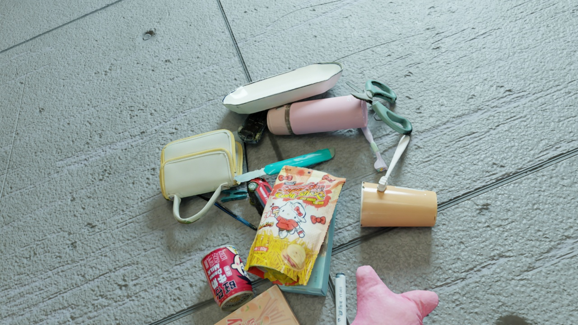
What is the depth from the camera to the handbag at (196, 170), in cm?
81.7
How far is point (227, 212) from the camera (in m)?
0.810
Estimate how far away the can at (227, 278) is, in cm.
71.0
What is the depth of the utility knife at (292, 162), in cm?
80.2
